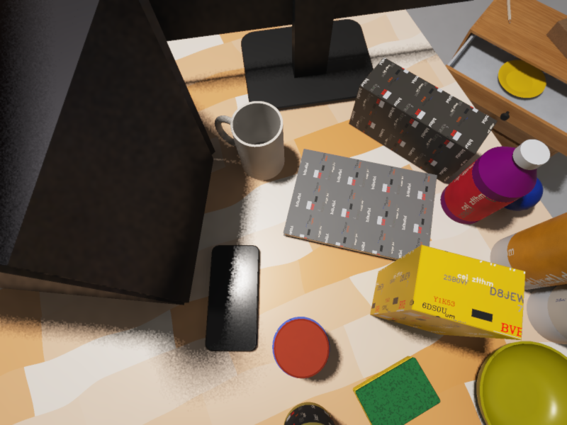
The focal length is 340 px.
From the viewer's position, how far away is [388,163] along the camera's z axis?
53.2cm

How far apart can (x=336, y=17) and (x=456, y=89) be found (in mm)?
241

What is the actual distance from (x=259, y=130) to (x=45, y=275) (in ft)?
1.20

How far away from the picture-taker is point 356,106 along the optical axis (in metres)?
0.51

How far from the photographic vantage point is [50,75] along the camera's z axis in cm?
20.8

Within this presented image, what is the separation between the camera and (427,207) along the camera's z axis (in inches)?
19.32

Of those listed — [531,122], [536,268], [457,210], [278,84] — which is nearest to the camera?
[536,268]

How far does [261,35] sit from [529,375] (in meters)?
0.66

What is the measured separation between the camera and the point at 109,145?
0.25 m

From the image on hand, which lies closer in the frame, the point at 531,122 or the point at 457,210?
the point at 457,210

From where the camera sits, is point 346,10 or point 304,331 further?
point 346,10

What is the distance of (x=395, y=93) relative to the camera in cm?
46.1

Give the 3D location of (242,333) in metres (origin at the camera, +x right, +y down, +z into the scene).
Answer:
(-0.054, 0.161, 0.449)

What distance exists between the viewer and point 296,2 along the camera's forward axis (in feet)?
1.44

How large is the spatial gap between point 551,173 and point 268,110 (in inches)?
62.20

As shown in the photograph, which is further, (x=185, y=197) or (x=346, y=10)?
(x=346, y=10)

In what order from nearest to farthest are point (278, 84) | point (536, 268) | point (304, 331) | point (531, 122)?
point (304, 331), point (536, 268), point (278, 84), point (531, 122)

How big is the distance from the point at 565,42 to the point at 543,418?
1.28m

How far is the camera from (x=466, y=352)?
44.3 cm

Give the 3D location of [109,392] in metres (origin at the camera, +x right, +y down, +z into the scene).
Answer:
(-0.226, 0.233, 0.438)

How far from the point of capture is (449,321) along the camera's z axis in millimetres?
307

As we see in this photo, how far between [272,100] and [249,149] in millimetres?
166

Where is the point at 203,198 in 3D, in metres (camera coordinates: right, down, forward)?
(-0.119, -0.020, 0.500)
